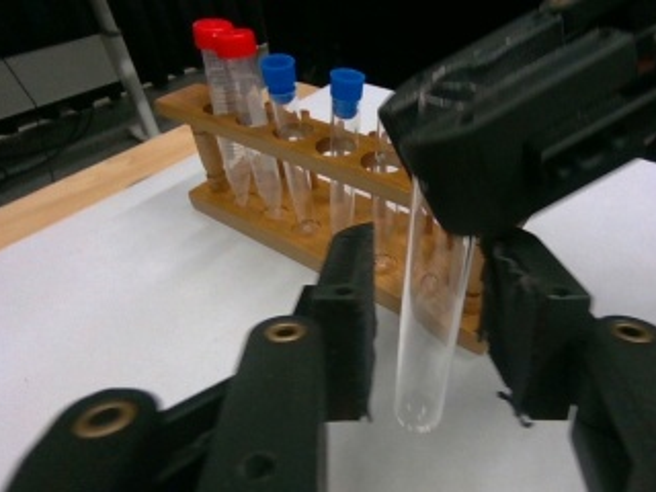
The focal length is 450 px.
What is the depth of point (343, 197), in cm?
26.1
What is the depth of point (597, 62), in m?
0.072
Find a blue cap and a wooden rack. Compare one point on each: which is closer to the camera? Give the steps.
Blue cap: at (345, 76), depth ≈ 21.1 cm
Wooden rack: at (185, 105), depth ≈ 27.6 cm
Comparison: 21.1 < 27.6
Answer: blue cap
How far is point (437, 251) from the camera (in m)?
0.098
